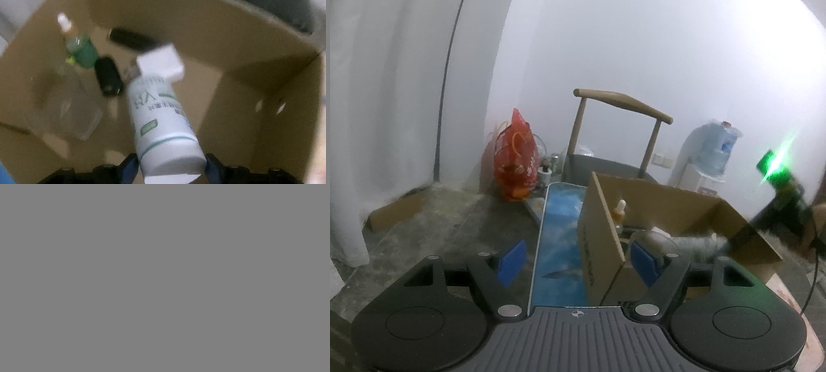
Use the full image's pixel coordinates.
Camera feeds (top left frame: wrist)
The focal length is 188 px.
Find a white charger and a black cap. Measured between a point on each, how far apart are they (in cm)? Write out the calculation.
White charger: at (163, 63), depth ≈ 22.3 cm
Black cap: at (108, 76), depth ≈ 23.0 cm
Offset in the image plane ≈ 7.2 cm
Depth offset = 23.0 - 22.3 = 0.7 cm
Total distance = √(offset in the image plane² + depth offset²) = √(7.2² + 0.7²) = 7.2 cm
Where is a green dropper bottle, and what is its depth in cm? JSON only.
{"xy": [79, 50], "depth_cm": 21.2}
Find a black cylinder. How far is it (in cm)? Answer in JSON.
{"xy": [132, 37], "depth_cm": 25.2}
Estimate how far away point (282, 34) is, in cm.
15.5
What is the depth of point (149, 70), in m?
0.217
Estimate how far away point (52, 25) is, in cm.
19.3
